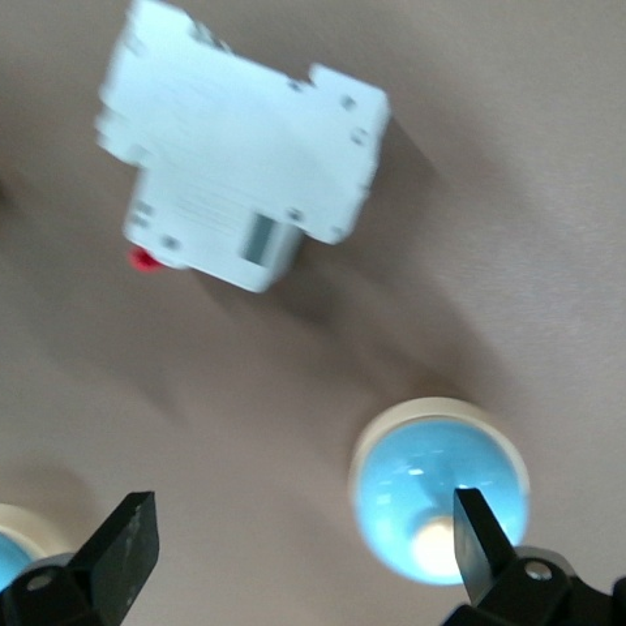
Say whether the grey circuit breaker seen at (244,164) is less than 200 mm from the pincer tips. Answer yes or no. Yes.
